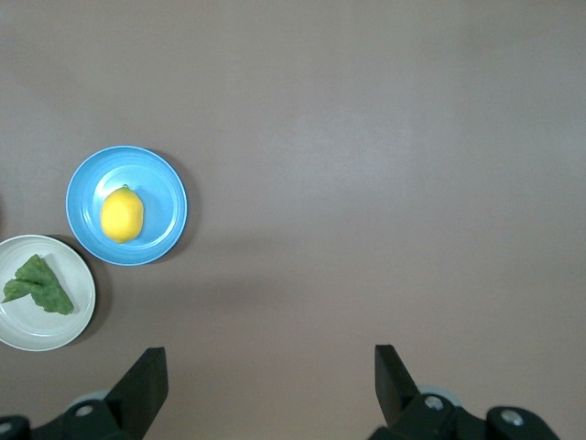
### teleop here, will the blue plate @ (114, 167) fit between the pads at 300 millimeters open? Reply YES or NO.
YES

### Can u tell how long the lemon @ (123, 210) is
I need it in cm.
8.7 centimeters

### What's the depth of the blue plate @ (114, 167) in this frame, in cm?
59.1 centimeters

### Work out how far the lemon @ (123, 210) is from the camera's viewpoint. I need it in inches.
21.4 inches

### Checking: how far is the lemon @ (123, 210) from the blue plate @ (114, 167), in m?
0.094 meters

